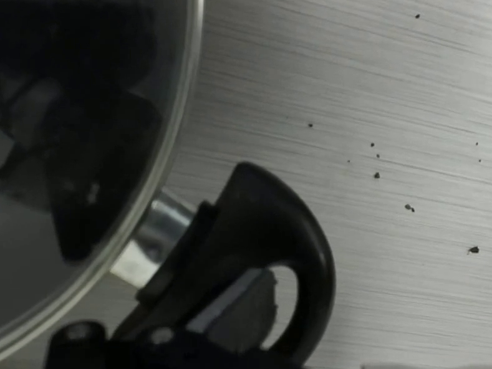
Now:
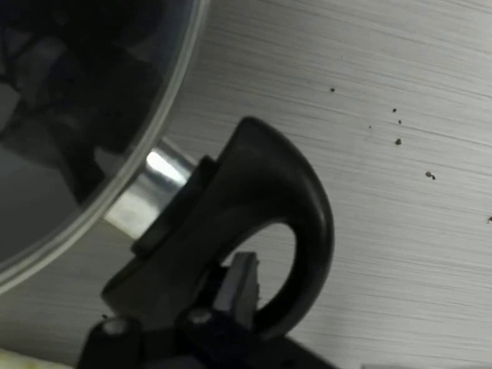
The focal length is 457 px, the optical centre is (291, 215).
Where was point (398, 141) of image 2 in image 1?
[376, 175]
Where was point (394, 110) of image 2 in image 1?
[372, 145]
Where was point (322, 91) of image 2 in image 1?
[301, 127]
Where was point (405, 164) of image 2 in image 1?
[384, 197]
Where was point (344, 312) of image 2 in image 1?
[327, 344]
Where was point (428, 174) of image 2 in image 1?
[407, 206]
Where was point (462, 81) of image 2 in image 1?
[439, 116]
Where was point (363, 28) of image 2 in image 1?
[340, 66]
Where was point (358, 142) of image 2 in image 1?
[337, 176]
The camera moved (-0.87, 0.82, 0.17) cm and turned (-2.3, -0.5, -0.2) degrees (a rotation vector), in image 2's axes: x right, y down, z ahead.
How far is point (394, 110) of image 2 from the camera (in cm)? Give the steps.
Same point in image 1: (372, 145)
Lens distortion: small
Corrected for the turn = (372, 145) rotated by (2.3, 0.5, 0.2) degrees = (377, 126)
Parallax in x = 377 - 394 = -17 px
Pixels from centre = 377 - 291 = 86 px
Depth = (focal length × move right - pixels from centre × move ahead) / parallax = (457 × (-0.87) - 86 × 0.17) / (-17) = (-397.59 - 14.62) / (-17) = -412.21 / (-17) = 24.2 cm
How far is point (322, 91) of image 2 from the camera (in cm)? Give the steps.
Same point in image 1: (301, 127)
Lens distortion: small
Corrected for the turn = (301, 127) rotated by (2.3, 0.5, 0.2) degrees = (305, 108)
Parallax in x = 305 - 322 = -17 px
Pixels from centre = 305 - 291 = 14 px
Depth = (focal length × move right - pixels from centre × move ahead) / parallax = (457 × (-0.87) - 14 × 0.17) / (-17) = (-397.59 - 2.38) / (-17) = -399.97 / (-17) = 23.5 cm
